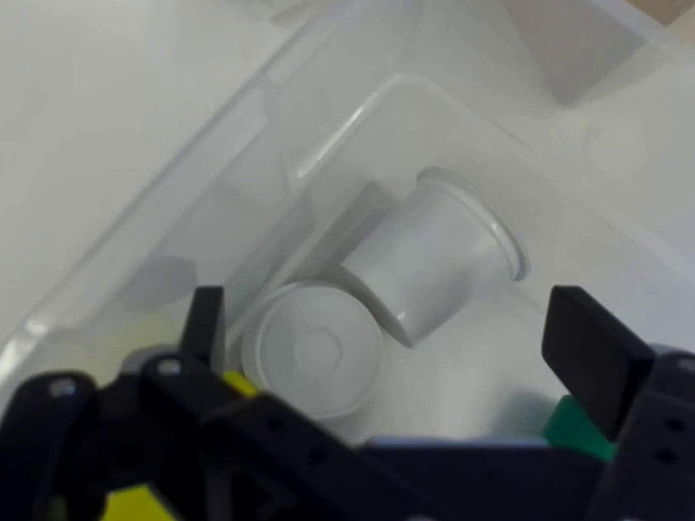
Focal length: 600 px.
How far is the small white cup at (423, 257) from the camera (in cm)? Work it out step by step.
Real span ≈ 3.9 cm
Opposite edges: (383, 218), (468, 301)
Span in pixels = √((468 - 383)² + (301 - 218)²) = 119 px
Distance = focal length · real span / span in pixels = 600 · 3.9 / 119 = 19.7 cm
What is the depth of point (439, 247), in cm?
19.1
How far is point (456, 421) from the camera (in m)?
0.219
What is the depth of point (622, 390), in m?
0.126
